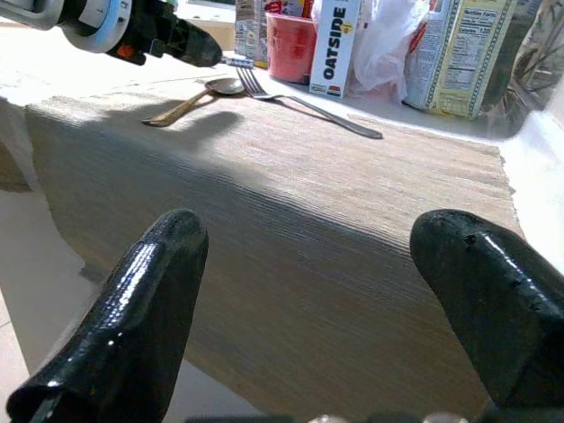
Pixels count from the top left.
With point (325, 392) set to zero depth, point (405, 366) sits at -4.5 cm.
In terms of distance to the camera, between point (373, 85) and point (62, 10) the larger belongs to point (373, 85).
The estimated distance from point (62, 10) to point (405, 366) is 28.7 cm.
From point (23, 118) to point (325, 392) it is 28.4 cm.
